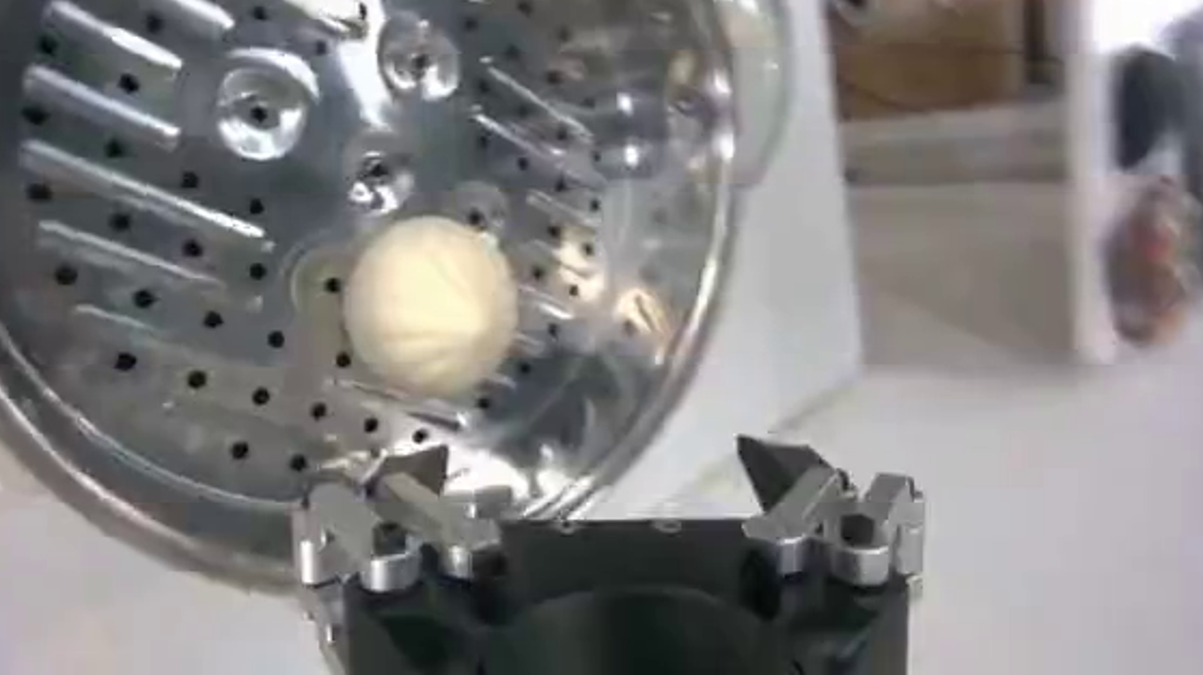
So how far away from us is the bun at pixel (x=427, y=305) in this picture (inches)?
10.7
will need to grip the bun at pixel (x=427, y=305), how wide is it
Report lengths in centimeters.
7.1
